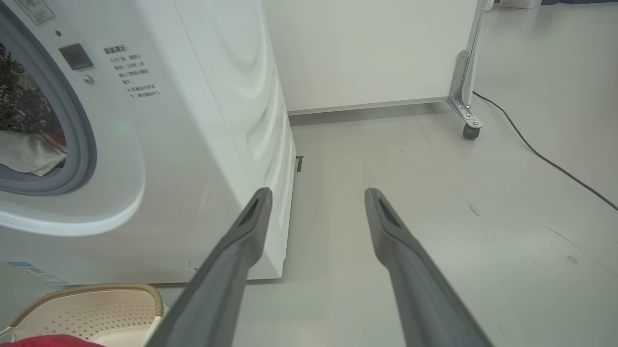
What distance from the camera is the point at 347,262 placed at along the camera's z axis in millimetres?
498

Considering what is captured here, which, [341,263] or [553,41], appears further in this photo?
[553,41]

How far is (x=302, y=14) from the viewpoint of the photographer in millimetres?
639

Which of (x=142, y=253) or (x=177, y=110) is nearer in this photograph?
(x=177, y=110)

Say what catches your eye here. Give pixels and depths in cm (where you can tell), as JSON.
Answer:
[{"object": "caster", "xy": [471, 133], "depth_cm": 71.1}, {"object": "machine", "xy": [212, 154], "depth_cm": 26.1}, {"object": "black cable", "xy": [531, 148]}, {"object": "white wall panel", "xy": [366, 48], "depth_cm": 69.8}]

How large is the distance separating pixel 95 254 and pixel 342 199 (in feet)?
1.718

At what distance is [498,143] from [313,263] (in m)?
0.664

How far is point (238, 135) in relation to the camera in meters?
0.328

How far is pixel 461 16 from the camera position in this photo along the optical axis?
24.80 inches

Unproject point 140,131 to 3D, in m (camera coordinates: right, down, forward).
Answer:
(-0.171, -0.061, 0.238)

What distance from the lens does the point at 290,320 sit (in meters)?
0.431

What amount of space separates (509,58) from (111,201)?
65.99 inches

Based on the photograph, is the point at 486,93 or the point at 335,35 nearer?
the point at 335,35

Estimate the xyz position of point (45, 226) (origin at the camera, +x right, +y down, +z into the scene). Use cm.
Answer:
(-42.7, 5.8, 36.2)

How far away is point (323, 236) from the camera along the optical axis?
554mm

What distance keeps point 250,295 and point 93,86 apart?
1.363ft

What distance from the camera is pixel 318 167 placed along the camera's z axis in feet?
2.436

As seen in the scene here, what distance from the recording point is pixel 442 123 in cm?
81.6
